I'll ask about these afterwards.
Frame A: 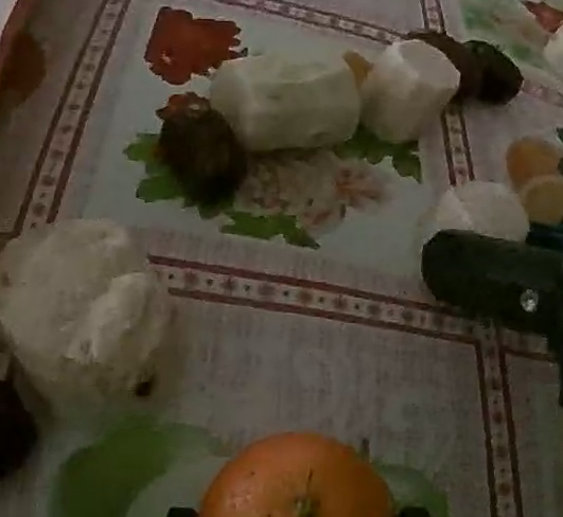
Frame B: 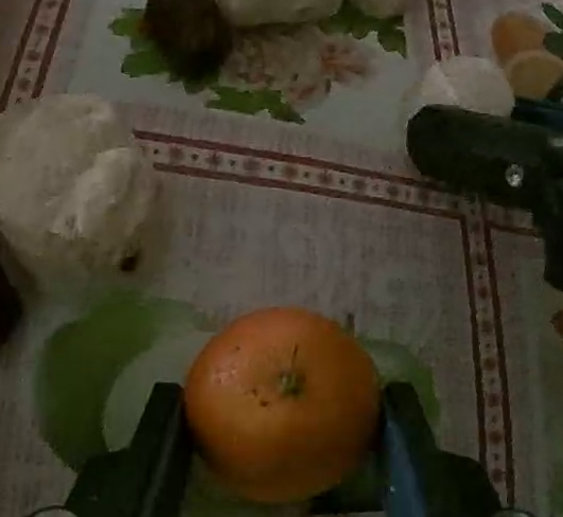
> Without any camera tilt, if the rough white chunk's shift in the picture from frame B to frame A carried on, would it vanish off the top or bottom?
bottom
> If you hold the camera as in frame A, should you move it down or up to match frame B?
down
